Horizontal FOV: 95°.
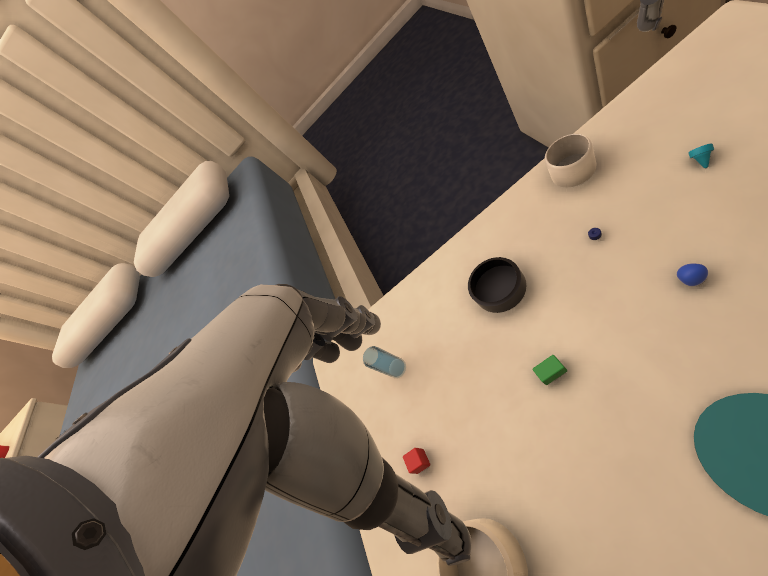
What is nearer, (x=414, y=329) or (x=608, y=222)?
(x=608, y=222)

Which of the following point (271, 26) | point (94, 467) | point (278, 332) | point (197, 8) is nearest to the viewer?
point (94, 467)

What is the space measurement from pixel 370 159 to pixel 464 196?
886 millimetres

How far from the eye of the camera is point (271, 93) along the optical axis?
2896mm

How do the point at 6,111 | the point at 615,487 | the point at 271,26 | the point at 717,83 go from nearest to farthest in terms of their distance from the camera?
1. the point at 615,487
2. the point at 717,83
3. the point at 6,111
4. the point at 271,26

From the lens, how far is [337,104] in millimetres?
2975

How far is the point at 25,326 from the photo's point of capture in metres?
2.082

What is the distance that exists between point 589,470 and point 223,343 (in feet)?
1.507

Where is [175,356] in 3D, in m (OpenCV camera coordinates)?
(-0.057, 0.019, 0.095)

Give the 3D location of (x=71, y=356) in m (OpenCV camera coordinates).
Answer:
(-1.620, 0.355, 1.819)

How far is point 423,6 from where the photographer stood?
2.786 meters

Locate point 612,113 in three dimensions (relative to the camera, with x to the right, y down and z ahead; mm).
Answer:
(373, -285, 573)

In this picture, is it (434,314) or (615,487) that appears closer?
(615,487)

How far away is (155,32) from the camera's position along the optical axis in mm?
1414

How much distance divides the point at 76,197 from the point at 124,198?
0.626ft

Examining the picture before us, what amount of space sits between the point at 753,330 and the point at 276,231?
131.5cm

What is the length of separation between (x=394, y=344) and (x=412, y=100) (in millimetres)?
2164

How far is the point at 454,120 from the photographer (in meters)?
1.989

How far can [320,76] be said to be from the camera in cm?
294.2

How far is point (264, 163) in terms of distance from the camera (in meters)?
1.972

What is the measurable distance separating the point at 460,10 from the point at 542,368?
108.00 inches

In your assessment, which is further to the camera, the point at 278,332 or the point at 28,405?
the point at 28,405

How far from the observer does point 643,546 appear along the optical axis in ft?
1.162
